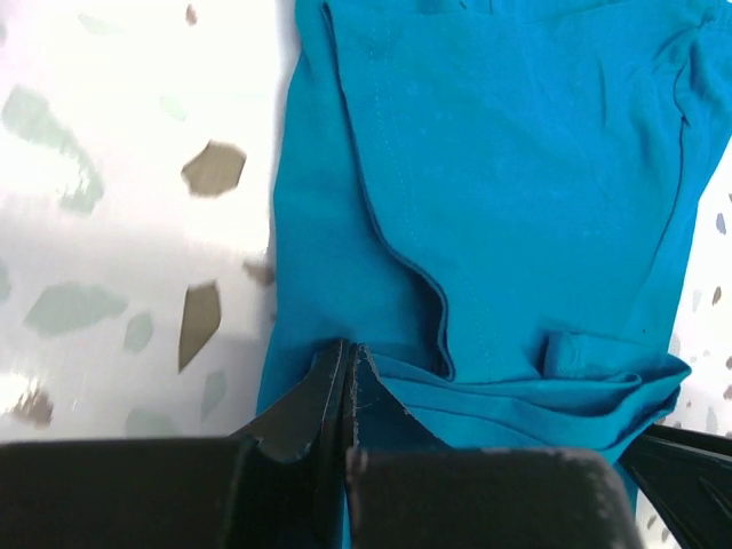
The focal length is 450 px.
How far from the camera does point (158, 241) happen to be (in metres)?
0.12

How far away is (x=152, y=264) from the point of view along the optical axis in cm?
12.5

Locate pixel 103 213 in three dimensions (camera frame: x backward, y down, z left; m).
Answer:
(-0.118, -0.017, 0.072)

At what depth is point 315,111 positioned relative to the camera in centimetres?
13.9

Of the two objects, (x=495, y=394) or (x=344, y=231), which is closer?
(x=344, y=231)

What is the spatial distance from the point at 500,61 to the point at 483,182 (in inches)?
1.81

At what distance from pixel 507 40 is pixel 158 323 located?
0.16m

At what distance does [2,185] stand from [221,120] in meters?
0.06

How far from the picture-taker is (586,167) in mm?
194

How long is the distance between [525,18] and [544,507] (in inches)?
7.55

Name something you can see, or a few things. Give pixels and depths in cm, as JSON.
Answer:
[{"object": "folded cloth", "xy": [479, 229], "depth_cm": 17.2}]

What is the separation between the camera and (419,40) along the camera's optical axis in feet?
0.50

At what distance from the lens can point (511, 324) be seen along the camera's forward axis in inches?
7.25

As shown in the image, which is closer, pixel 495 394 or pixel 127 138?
pixel 127 138

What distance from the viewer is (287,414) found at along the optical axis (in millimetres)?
87

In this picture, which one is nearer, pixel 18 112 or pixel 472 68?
pixel 18 112

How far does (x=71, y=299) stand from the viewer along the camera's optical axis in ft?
0.38

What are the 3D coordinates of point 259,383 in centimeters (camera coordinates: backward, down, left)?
(-14.2, 3.4, 3.6)
